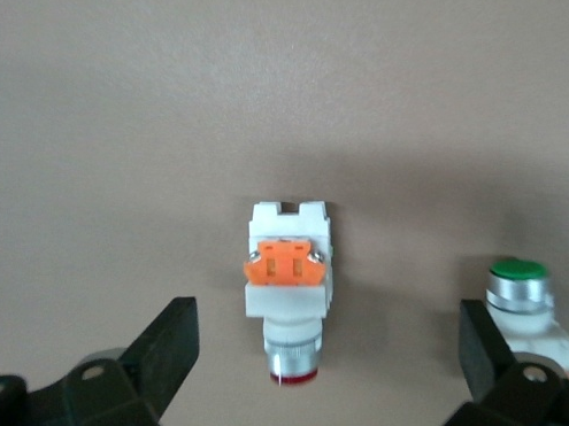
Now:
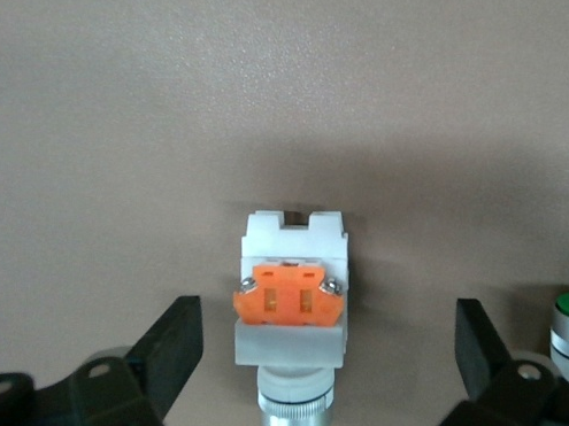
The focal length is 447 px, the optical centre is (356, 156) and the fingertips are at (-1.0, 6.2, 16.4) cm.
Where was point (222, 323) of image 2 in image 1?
[235, 289]
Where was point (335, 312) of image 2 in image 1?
[319, 276]
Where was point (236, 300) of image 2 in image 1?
[245, 268]
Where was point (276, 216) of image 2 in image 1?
[275, 205]
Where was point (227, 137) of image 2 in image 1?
[236, 146]
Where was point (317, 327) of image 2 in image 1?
[306, 287]
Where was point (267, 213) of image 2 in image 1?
[268, 203]
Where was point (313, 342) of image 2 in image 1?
[303, 298]
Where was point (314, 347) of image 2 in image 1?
[304, 302]
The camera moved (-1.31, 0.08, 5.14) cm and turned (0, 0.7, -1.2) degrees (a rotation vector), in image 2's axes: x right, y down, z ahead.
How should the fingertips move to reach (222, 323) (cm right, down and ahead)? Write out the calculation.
Same point in image 1: (235, 289)
Lens distortion: small
With the camera's turn undone = (235, 289) rotated by (0, -0.7, 1.2) degrees = (226, 287)
Disparity in y = 287 - 323 = -36 px
Pixels from centre = 287 - 156 = 131 px
Depth = (focal length · move down - pixels from centre · move ahead) / disparity = (447 · 0.08 - 131 · 5.14) / (-36) = (35.76 - 673.34) / (-36) = -637.58 / (-36) = 17.7 cm
Right of the camera = (x - centre x) · depth / focal length = (222 - 356) · 17.7 / 447 = -5.3 cm
Down from the camera = (y - centre y) · depth / focal length = (323 - 156) · 17.7 / 447 = 6.6 cm
Offset = (right, down, depth) - fingertips = (-5.3, 6.6, 17.7) - (-1.0, 6.2, 16.4) = (-4.3, 0.4, 1.3) cm
Would the fingertips close on that exact spot? maybe
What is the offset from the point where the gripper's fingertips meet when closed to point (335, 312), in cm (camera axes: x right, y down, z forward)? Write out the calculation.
Same point in image 1: (319, 276)
Lens distortion: small
With the camera's turn undone = (319, 276) rotated by (0, -0.7, 1.2) degrees = (311, 275)
Disparity in y = 275 - 312 = -37 px
Pixels from centre = 275 - 156 = 119 px
Depth = (focal length · move down - pixels from centre · move ahead) / disparity = (447 · 0.08 - 119 · 5.14) / (-37) = (35.76 - 611.66) / (-37) = -575.9 / (-37) = 15.6 cm
Right of the camera = (x - centre x) · depth / focal length = (335 - 356) · 15.6 / 447 = -0.7 cm
Down from the camera = (y - centre y) · depth / focal length = (312 - 156) · 15.6 / 447 = 5.4 cm
Offset = (right, down, depth) - fingertips = (-0.7, 5.4, 15.6) - (-1.0, 6.2, 16.4) = (0.3, -0.8, -0.8) cm
Would the fingertips close on that exact spot? yes
